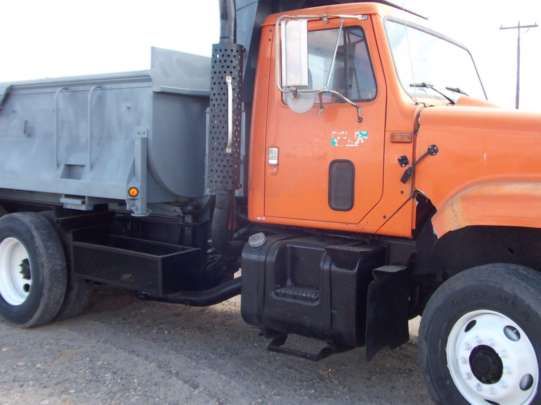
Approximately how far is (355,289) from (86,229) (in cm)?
304

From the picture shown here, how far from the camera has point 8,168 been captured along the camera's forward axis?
626cm

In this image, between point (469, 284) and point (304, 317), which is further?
point (304, 317)

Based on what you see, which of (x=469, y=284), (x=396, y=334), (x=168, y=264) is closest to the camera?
(x=469, y=284)

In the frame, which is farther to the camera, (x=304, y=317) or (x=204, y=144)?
(x=204, y=144)

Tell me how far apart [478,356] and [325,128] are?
1860 mm

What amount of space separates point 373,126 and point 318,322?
1438 mm

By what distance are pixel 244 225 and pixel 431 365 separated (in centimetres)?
212

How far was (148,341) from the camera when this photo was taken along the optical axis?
18.0 feet

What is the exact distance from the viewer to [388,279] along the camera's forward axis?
4.07m

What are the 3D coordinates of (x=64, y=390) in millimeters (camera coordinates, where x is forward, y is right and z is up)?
(4440, -1502, -1368)

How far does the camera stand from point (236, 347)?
5.27 m

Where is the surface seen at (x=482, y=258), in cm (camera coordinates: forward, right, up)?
(386, 140, -37)

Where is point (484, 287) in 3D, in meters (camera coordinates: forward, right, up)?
(3.44, 1.26, -0.50)

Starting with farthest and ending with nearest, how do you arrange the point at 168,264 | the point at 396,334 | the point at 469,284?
1. the point at 168,264
2. the point at 396,334
3. the point at 469,284

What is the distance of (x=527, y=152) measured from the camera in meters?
3.55

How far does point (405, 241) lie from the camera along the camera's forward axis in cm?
414

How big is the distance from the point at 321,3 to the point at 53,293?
370 cm

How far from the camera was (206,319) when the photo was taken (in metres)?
6.12

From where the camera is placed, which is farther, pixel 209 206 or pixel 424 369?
pixel 209 206

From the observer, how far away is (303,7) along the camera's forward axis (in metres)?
5.03

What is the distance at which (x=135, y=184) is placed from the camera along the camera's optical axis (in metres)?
5.02

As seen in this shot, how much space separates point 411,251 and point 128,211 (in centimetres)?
283
